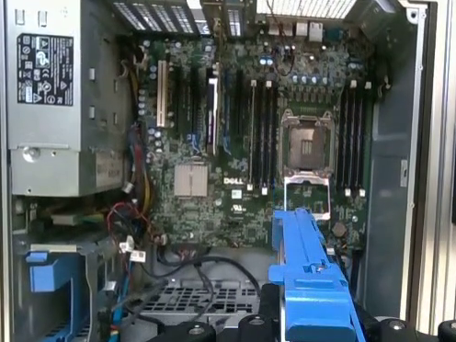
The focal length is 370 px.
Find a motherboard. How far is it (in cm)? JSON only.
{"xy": [257, 124], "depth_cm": 50.7}
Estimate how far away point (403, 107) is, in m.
0.409
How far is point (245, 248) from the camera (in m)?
0.535
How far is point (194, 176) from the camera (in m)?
0.504
